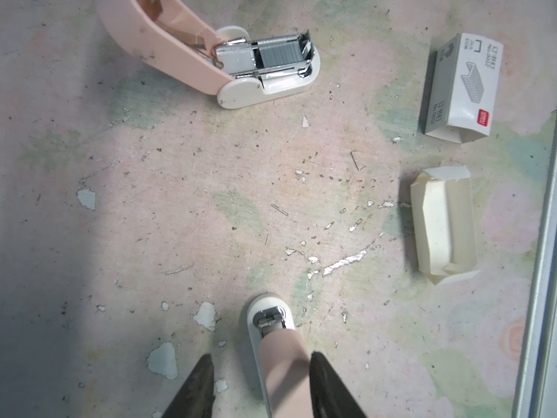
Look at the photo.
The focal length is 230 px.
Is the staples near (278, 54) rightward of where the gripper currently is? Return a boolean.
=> True
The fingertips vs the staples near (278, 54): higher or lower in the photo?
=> Lower.
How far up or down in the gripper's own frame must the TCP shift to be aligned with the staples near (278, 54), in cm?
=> 10.9 centimeters up.
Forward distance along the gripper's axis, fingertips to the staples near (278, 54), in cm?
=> 9.4 centimeters.
